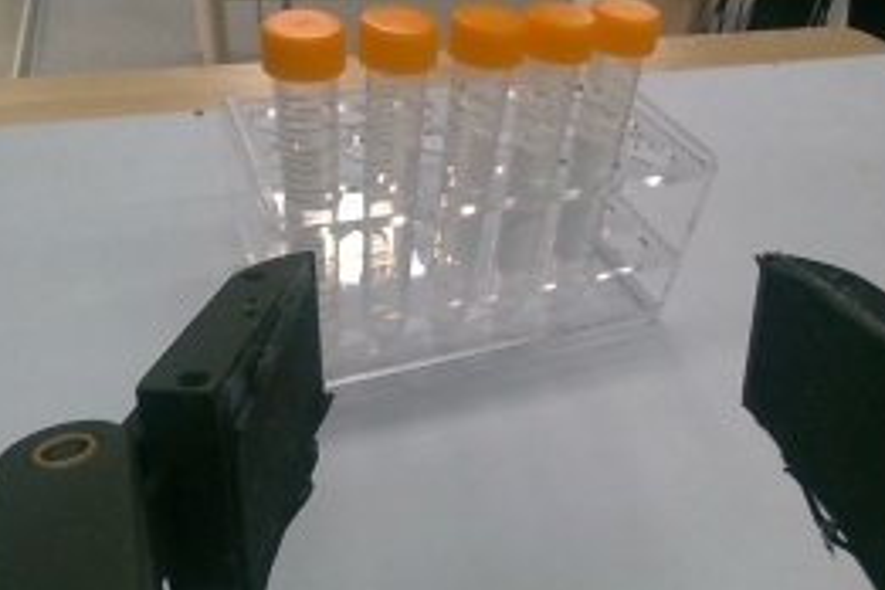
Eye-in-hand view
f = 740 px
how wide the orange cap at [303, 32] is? My estimate is 2.0 cm.
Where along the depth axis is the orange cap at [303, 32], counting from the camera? About 18.2 cm.
